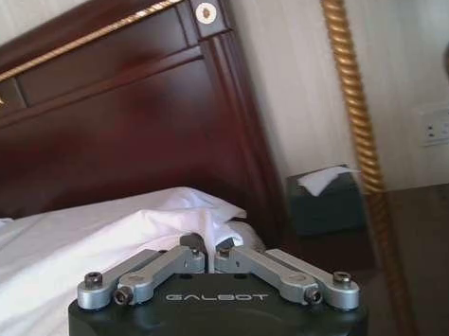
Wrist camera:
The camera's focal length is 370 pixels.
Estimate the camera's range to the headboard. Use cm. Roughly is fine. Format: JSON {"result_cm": 107}
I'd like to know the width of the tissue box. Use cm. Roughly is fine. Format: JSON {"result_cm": 13}
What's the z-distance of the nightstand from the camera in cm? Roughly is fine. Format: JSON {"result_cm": 56}
